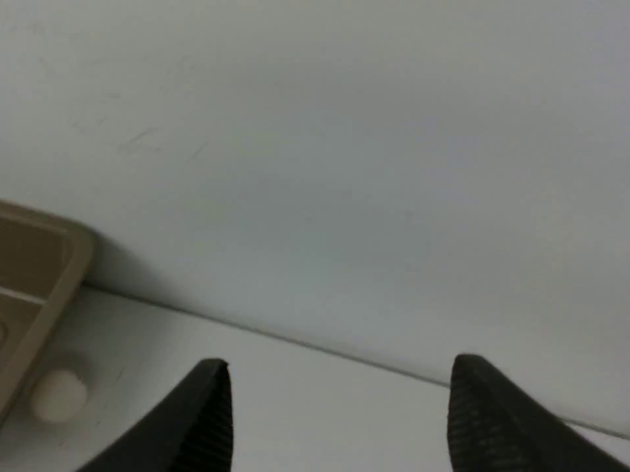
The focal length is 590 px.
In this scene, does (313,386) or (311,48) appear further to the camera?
(313,386)

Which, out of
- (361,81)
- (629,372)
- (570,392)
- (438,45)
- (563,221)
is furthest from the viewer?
(570,392)

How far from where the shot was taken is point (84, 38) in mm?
343

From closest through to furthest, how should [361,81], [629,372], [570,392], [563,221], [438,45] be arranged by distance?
[438,45]
[361,81]
[563,221]
[629,372]
[570,392]

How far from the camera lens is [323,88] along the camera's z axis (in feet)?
1.105

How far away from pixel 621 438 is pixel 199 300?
0.417 m

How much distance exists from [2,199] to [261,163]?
233 millimetres

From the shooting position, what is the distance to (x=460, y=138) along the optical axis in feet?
1.128

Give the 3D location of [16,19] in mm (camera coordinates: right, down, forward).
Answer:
(-169, -122, 343)

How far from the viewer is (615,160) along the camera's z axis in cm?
33.4

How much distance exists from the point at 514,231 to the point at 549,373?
0.619 ft

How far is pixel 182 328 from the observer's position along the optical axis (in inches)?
21.12

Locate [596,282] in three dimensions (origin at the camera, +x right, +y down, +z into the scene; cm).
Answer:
(19.6, 3.3, 41.3)

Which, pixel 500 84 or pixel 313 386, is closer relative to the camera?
pixel 500 84

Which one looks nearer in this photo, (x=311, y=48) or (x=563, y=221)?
(x=311, y=48)

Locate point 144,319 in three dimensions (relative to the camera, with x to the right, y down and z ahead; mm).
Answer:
(-152, 75, 535)

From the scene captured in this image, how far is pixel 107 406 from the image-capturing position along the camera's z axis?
480mm

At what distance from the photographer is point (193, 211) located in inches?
17.45

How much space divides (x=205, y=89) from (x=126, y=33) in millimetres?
51

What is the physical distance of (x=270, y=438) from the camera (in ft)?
1.592

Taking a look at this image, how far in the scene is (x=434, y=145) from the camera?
35.1 cm

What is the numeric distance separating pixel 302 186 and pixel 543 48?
0.171 meters

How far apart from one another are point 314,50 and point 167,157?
5.48 inches
